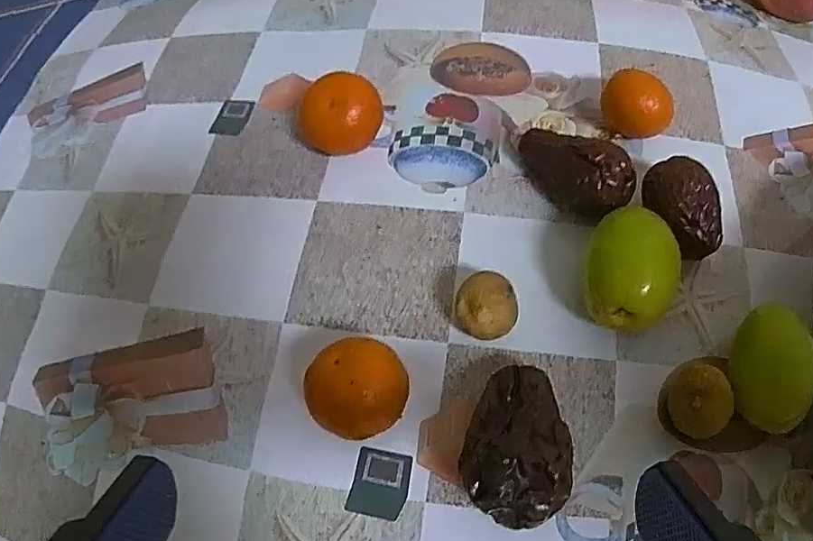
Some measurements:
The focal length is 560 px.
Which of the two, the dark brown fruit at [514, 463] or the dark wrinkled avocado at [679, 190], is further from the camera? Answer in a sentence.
Of the dark brown fruit at [514, 463] and the dark wrinkled avocado at [679, 190], the more distant from the viewpoint is the dark wrinkled avocado.
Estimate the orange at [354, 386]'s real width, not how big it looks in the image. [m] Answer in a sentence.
The span of the orange at [354, 386] from edge to edge is 0.034 m.
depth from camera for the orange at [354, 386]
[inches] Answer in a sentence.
The orange at [354, 386] lies at roughly 6.8 in from the camera.
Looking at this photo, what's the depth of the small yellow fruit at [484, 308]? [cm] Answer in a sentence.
The small yellow fruit at [484, 308] is at a depth of 19.1 cm.
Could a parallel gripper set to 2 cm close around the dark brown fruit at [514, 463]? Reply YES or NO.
NO
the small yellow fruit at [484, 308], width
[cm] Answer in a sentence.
In reality, the small yellow fruit at [484, 308] is 2.2 cm wide.
